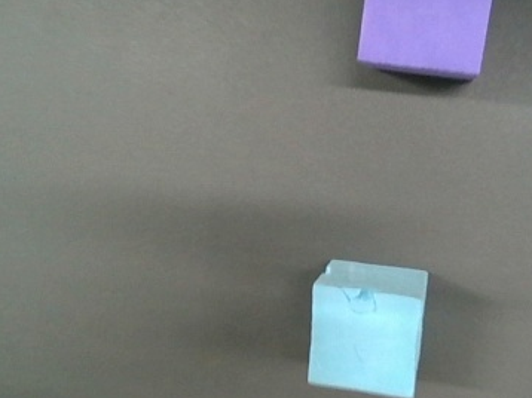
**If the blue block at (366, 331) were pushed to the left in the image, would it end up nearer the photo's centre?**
yes

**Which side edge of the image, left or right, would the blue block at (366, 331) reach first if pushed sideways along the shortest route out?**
right

